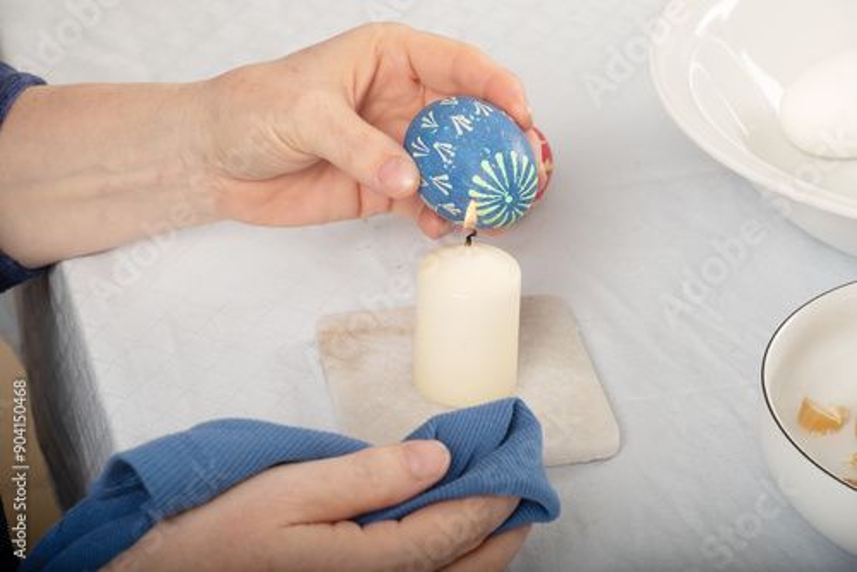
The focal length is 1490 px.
Operator: What's the minimum gripper opening that fits around the blue easter egg at (472, 161) in cm? Leave out the unit.
Robot: 4
Operator: What's the minimum gripper opening that fits around the white candle in cm? Leave out the unit.
Robot: 4
Operator: what length is the white candle
(in cm) Leave out the unit.
Robot: 6
Operator: distance from the beige paper mat at (403, 410) to the white candle at (467, 324) in cm? Leave out the unit.
Robot: 4
